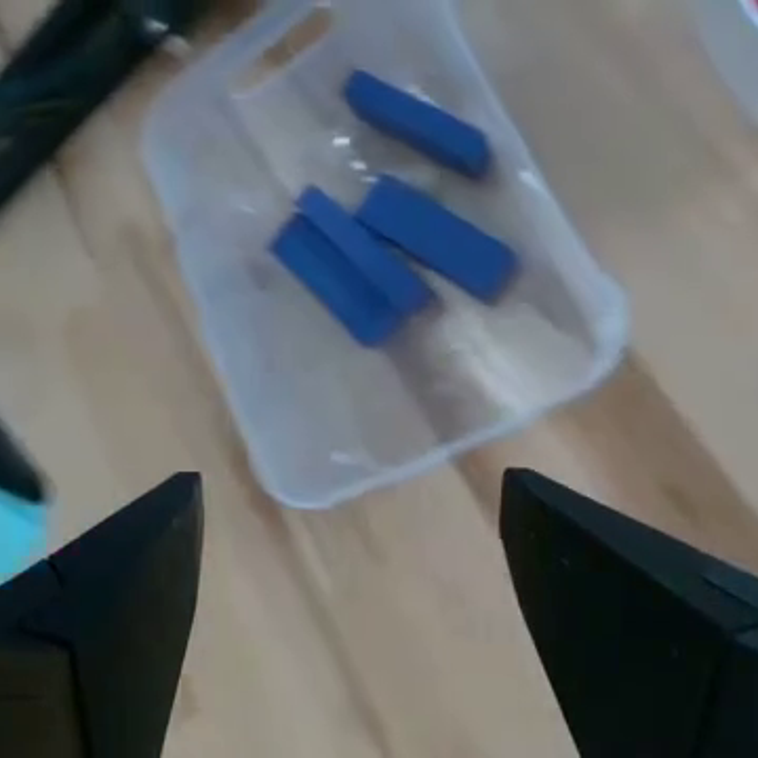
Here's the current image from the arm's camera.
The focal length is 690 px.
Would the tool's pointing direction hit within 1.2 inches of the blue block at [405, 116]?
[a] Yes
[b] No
b
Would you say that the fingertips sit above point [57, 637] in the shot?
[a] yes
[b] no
a
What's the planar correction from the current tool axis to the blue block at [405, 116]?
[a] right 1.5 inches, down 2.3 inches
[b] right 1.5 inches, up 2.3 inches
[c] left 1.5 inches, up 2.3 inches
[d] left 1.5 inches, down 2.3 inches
b
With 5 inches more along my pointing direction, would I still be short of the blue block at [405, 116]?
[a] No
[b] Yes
b
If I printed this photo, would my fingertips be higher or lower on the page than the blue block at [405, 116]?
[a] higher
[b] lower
b
